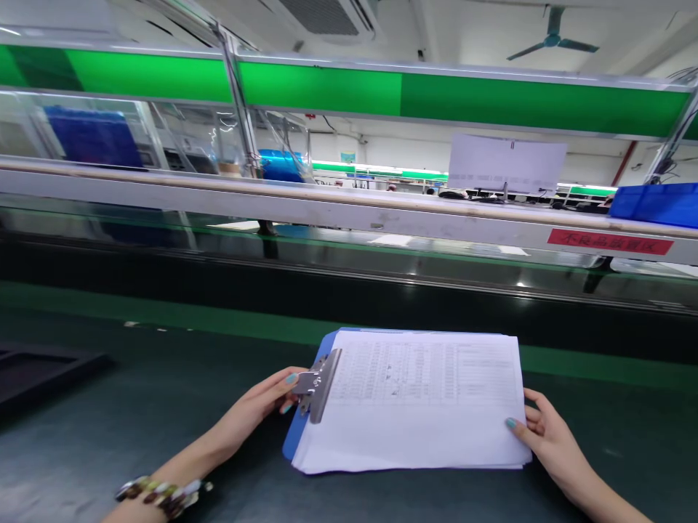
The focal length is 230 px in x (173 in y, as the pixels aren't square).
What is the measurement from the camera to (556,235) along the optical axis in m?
0.246

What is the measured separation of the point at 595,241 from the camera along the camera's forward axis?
8.87 inches

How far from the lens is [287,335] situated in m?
0.676

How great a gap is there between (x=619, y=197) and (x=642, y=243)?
348 millimetres

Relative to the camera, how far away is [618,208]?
36.7 centimetres

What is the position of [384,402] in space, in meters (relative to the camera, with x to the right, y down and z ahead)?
(0.051, 0.277, 0.343)

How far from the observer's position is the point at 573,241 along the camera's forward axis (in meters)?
0.238

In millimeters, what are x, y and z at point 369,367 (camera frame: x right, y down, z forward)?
(31, 224, 379)

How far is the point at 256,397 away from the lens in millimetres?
366

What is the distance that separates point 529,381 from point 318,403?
399 mm

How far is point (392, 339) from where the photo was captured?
1.291 ft

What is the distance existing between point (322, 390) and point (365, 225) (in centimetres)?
33.4

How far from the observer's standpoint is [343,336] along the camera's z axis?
0.424m

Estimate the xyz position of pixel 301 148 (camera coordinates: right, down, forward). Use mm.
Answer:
(-538, -1827, 3187)

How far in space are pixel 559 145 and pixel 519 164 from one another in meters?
0.215

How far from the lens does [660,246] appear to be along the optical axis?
187 mm
